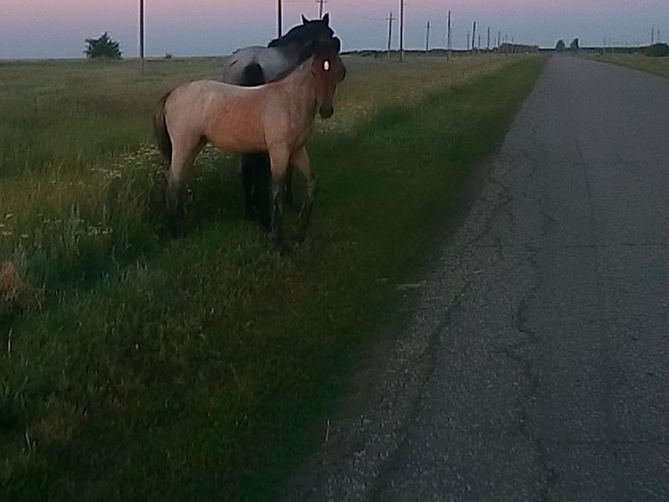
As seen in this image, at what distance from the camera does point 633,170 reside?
1478 centimetres

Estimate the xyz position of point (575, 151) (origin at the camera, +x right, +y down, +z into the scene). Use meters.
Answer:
(4.32, -1.78, 17.66)

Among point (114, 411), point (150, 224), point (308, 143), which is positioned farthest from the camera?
point (308, 143)

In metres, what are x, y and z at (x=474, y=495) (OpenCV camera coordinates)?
(0.60, 1.04, 4.21)

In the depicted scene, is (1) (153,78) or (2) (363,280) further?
(1) (153,78)

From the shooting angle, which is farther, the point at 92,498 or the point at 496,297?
the point at 496,297

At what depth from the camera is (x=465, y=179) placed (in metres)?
14.2

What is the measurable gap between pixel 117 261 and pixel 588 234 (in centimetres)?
472

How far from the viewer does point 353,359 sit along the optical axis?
20.0ft

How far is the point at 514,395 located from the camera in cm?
542

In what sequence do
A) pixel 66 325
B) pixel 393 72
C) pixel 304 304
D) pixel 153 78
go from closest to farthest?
pixel 66 325 < pixel 304 304 < pixel 153 78 < pixel 393 72

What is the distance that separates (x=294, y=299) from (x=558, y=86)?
3988 centimetres

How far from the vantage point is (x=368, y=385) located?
5.63m

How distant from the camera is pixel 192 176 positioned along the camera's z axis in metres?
11.0

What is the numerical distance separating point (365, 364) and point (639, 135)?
1606cm

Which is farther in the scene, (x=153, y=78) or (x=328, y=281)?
(x=153, y=78)

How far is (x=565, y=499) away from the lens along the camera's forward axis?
13.6 feet

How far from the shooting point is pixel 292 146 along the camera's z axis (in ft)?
29.6

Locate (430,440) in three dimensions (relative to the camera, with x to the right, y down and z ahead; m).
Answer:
(0.47, 0.93, 4.81)

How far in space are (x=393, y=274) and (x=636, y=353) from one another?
2.64 meters

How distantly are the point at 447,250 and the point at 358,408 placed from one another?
14.4 ft

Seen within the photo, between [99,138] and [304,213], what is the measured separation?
22.1 feet

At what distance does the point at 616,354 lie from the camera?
610 cm
